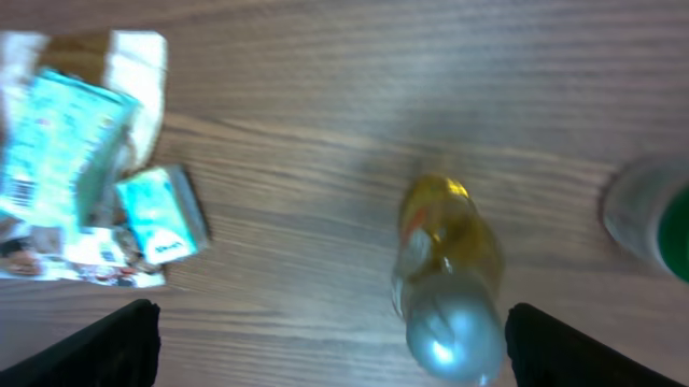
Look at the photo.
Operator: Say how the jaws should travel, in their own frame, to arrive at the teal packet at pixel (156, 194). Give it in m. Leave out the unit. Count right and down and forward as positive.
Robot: [-0.150, 0.047, 0.182]
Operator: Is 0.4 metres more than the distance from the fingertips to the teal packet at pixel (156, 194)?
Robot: yep
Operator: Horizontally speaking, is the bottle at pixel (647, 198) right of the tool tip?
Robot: yep
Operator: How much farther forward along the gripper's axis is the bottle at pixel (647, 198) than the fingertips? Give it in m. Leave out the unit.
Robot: 0.105
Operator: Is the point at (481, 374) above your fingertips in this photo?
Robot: nope
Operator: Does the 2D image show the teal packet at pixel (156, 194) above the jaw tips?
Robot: yep
